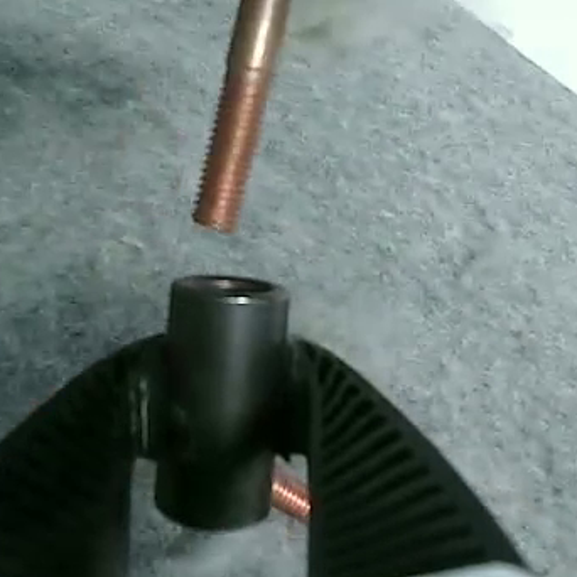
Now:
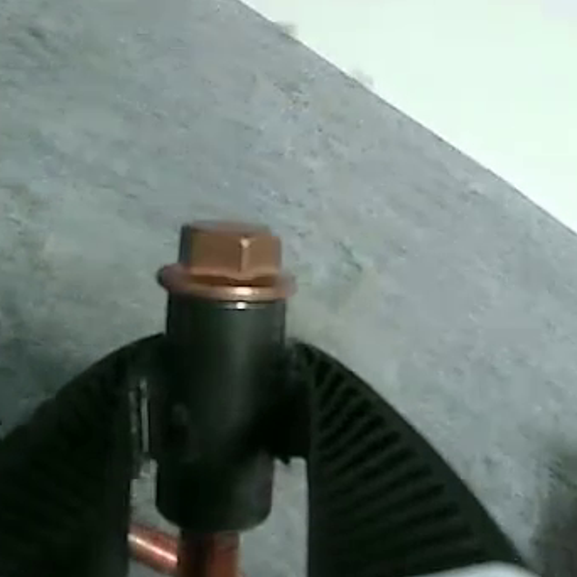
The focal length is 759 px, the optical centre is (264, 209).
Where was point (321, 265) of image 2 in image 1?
[454, 225]
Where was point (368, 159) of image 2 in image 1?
[507, 116]
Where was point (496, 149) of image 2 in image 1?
out of view
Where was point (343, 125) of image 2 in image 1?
[481, 79]
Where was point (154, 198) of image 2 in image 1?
[289, 142]
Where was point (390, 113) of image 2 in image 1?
[532, 69]
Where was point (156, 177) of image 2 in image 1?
[290, 122]
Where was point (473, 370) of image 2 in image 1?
out of view
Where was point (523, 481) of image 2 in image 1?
out of view
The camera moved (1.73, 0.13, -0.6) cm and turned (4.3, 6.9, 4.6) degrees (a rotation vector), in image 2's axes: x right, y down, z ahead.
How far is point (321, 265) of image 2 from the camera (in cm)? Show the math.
Same point in image 1: (454, 225)
Lens distortion: small
Without the rotation = (454, 225) rotated by (-4.3, -6.9, -4.6) degrees = (363, 270)
Disparity in x = 363 - 321 = 42 px
Pixels from centre = 363 - 264 = 99 px
Depth = (focal length * move right - pixels from centre * move ahead) / disparity = (759 * 1.73 - 99 * (-0.6)) / 42 = (1313.07 - (-59.4)) / 42 = 1372.47 / 42 = 32.7 cm
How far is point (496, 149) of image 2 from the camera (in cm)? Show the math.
Same point in image 1: out of view, so can't triangulate
Depth by eye ≈ 45.5 cm
